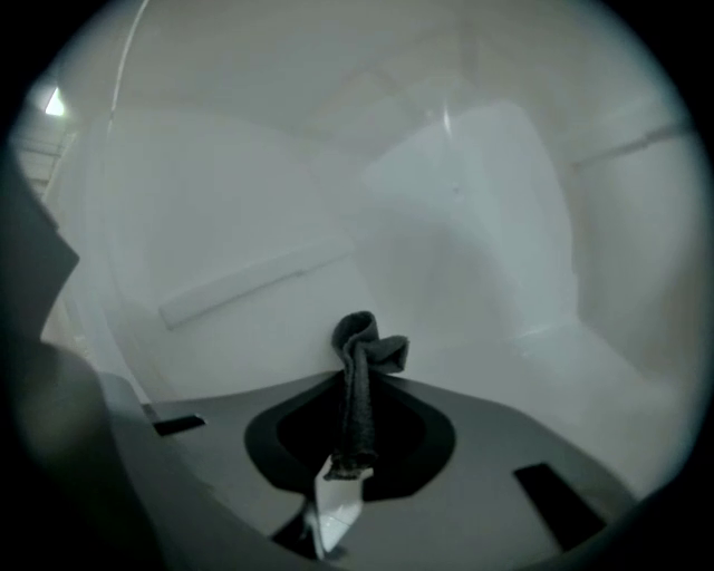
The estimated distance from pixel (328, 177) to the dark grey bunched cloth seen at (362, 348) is six inches.
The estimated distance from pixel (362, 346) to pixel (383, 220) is four inches.
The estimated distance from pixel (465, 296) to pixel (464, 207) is three inches.
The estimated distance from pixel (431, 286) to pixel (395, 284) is one inch.
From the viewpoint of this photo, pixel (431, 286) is five inches away.
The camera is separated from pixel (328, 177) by five inches.
